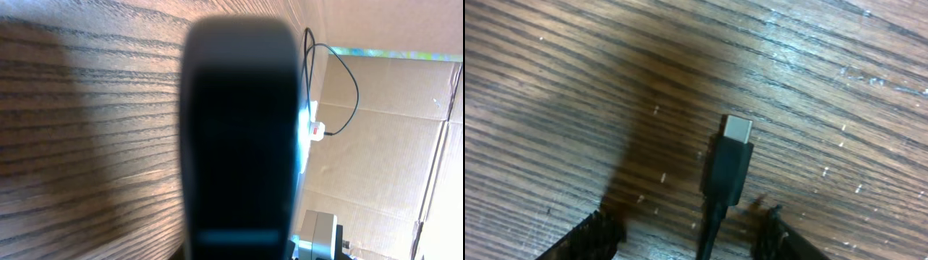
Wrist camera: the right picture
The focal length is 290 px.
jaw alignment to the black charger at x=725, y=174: 12 millimeters to the right; 17 millimeters up
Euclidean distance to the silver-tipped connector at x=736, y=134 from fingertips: 35 millimeters
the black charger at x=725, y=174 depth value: 94 millimeters
